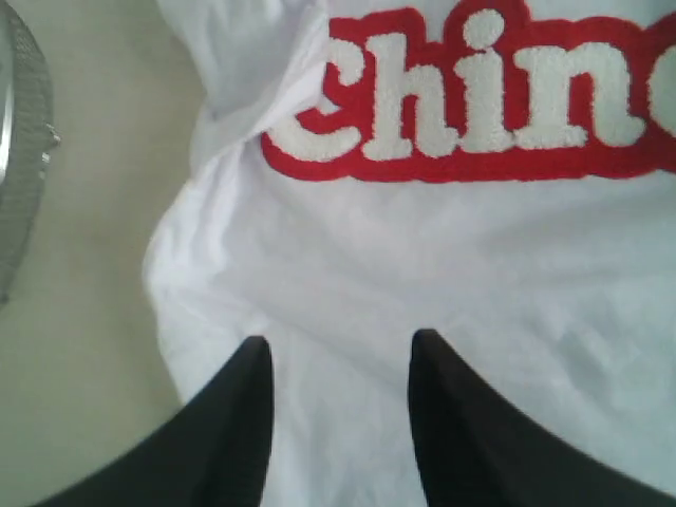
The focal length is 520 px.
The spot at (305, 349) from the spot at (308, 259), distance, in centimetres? 4.6
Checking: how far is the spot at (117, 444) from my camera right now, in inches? 12.5
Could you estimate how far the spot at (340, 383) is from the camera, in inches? 9.9
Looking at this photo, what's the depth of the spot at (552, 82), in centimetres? 21.7
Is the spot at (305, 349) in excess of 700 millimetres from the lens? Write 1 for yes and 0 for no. 0
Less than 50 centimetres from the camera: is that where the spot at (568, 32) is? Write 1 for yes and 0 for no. 1
